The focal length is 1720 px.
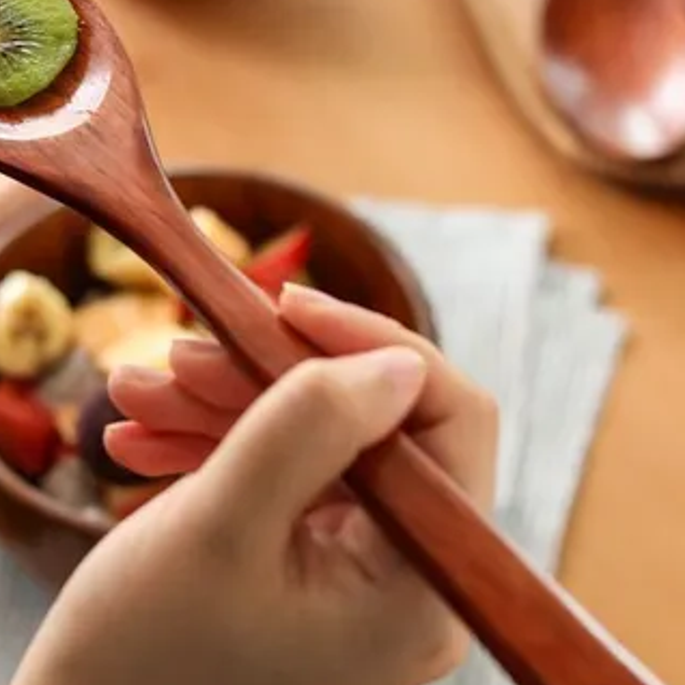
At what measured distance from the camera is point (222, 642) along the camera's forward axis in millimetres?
403

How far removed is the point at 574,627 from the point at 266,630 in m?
0.09

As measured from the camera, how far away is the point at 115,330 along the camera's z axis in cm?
53

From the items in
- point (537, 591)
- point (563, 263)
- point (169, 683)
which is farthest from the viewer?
point (563, 263)

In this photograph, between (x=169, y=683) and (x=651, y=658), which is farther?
(x=651, y=658)

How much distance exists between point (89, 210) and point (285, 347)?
0.18 ft

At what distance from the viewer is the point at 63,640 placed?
16.4 inches

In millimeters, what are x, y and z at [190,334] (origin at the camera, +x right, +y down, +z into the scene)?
(-46, -2, 517)

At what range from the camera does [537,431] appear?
55 centimetres

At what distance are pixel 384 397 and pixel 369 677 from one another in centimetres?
8

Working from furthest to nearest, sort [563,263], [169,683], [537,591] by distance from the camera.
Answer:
[563,263]
[169,683]
[537,591]

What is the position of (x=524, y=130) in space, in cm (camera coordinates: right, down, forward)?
(7, -8, 63)

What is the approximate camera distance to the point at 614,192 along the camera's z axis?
62 centimetres

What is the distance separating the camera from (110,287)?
21.4 inches

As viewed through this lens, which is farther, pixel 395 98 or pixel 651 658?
pixel 395 98

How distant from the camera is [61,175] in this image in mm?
376

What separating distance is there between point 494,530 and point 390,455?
0.10ft

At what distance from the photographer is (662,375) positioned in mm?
570

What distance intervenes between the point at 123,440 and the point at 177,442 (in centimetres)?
1

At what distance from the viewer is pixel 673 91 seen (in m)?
0.62

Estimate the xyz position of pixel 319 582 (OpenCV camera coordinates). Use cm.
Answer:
(-1, 6, 41)

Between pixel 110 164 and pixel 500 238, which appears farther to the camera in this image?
pixel 500 238
